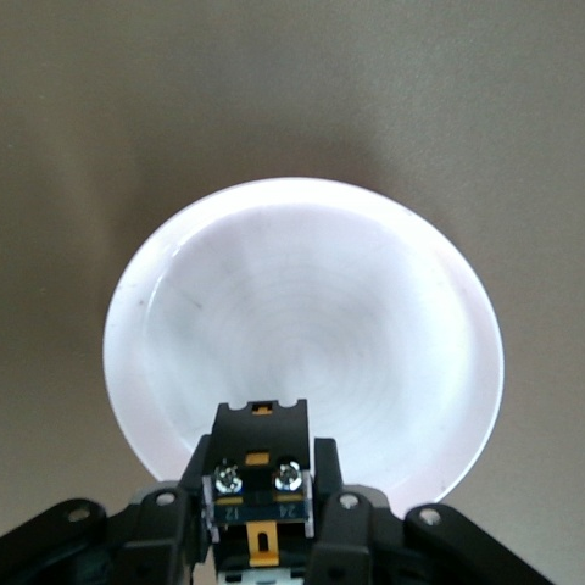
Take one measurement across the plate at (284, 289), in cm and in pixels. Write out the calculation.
True span: about 17.9 cm
Edge pixels: (109, 309), (502, 368)
Span in pixels = sqrt((502 - 109)^2 + (368 - 309)^2) = 397 px
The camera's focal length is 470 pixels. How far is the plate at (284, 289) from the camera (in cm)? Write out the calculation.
Depth = focal length * true span / span in pixels = 470 * 17.9 / 397 = 21.2 cm
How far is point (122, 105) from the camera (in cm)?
20.3
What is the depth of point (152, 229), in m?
0.22
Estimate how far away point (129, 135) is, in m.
0.21
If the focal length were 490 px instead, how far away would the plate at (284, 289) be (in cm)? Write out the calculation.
Depth = focal length * true span / span in pixels = 490 * 17.9 / 397 = 22.1 cm
